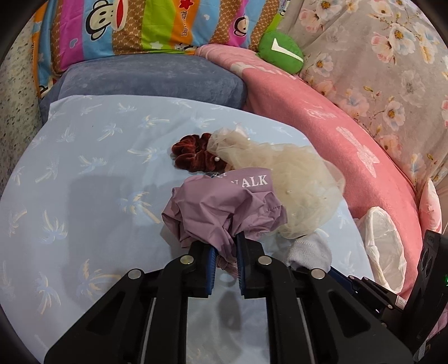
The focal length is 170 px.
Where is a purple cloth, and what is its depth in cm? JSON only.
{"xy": [209, 210], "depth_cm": 9.7}
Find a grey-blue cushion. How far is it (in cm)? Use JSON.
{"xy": [182, 76], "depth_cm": 48.6}
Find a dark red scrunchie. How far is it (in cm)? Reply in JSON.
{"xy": [190, 152], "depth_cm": 22.0}
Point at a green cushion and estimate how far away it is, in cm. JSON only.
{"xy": [274, 46], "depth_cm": 85.6}
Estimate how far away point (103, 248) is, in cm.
13.1
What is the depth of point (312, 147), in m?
0.421
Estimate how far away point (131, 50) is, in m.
0.512
